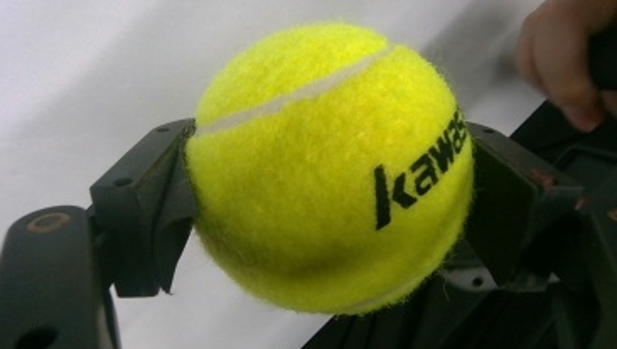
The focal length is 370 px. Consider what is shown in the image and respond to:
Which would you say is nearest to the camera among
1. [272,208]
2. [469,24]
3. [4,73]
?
[272,208]

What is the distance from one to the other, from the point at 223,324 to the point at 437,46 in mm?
197

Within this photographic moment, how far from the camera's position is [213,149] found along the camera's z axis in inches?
3.21

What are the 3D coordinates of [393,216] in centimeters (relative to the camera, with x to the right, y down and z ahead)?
(1.8, 0.9, 7.6)

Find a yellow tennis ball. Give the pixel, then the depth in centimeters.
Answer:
(331, 167), 7.3 centimeters

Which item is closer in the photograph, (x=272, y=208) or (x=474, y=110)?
(x=272, y=208)

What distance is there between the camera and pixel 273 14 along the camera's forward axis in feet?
0.59

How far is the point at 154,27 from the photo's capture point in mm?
159

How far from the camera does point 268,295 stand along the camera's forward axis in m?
0.09

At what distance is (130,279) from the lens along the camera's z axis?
0.257ft

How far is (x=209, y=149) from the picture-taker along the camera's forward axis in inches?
3.25

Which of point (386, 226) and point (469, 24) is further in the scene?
point (469, 24)

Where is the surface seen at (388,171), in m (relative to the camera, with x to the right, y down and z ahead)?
(0.016, -0.001, 0.074)

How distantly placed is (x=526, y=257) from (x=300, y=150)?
55 mm

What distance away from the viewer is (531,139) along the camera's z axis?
0.843 feet

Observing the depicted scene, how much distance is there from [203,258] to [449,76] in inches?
6.98

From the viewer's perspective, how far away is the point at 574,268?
0.07 metres

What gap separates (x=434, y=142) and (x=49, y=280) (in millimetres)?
74
